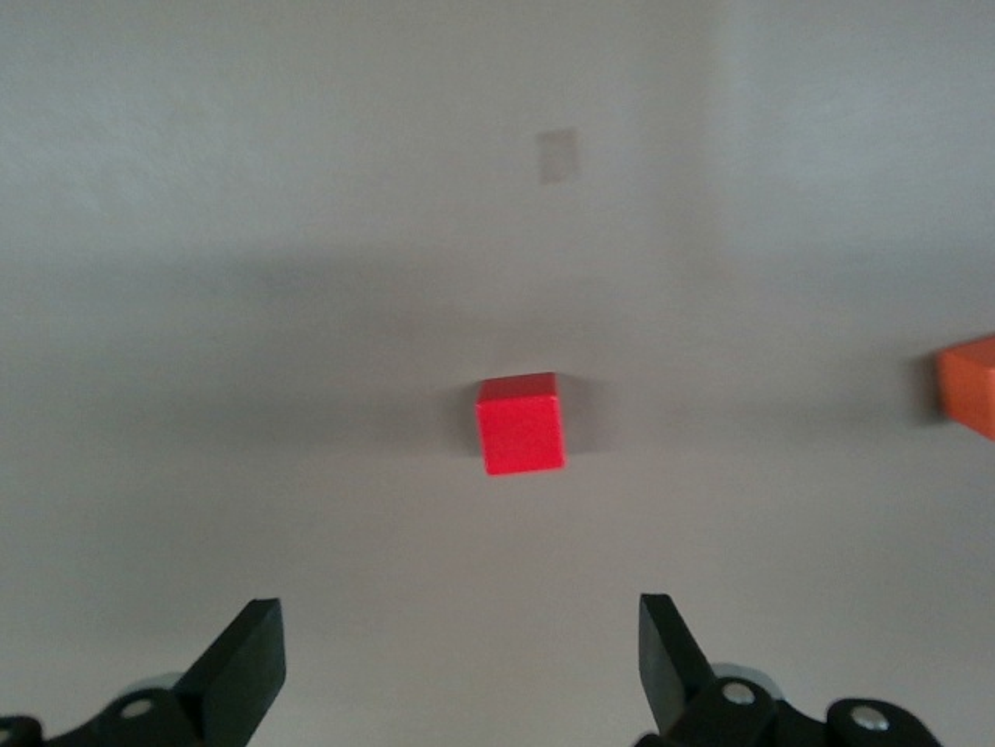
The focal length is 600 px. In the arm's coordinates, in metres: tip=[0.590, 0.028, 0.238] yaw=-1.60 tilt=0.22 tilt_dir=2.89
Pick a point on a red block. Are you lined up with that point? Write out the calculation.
Red block: pixel (520, 424)
Spot straight below the gripper: (504, 365)
Gap right in the picture: about 0.011 m
Gap up in the picture: about -0.024 m
Picture right, in the arm's axes = (cos(yaw), sin(yaw)) = (cos(-1.60), sin(-1.60)) = (-0.029, -1.000)
Picture up, in the arm's axes = (-sin(yaw), cos(yaw)) = (1.000, -0.029)
Move = gap right * picture right + gap up * picture up = 0.011 * (-0.029, -1.000) + (-0.024) * (1.000, -0.029) = (-0.024, -0.010) m
Goal = tip + move = (0.590, 0.028) + (-0.024, -0.010) = (0.566, 0.018) m
Length of the move = sqrt((-0.024)^2 + (-0.010)^2) = 0.026 m
Lined up (within 0.02 m)? 0.026 >= 0.02, so no
